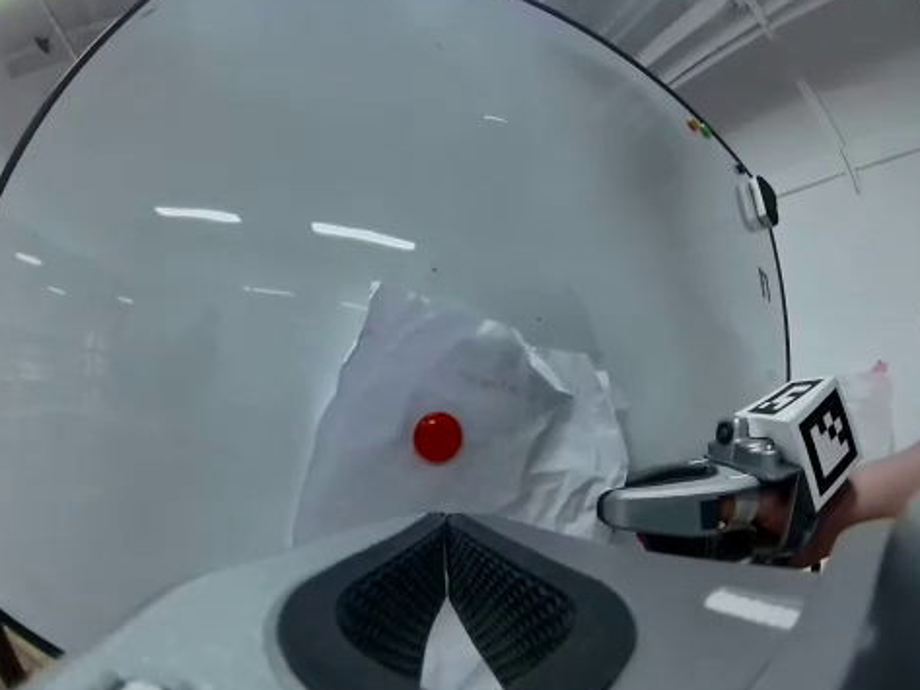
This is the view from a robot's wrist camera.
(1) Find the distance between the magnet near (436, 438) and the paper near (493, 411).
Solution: 4.1 centimeters
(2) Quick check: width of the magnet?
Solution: 3.0 centimeters
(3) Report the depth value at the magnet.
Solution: 17.5 centimeters
